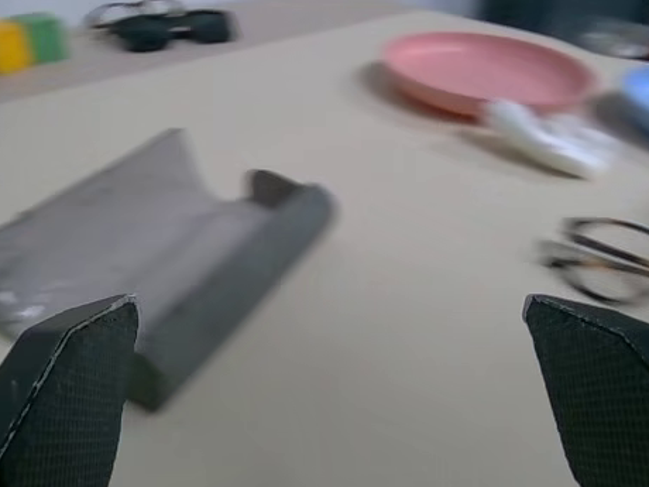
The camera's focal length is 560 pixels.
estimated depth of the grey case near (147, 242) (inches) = 11.8
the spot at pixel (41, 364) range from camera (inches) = 2.6
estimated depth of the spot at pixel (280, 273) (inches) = 10.9
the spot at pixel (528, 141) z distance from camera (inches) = 16.3
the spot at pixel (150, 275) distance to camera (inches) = 10.9
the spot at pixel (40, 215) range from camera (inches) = 10.0
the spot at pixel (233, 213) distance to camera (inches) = 13.0
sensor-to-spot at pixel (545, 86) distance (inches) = 21.7
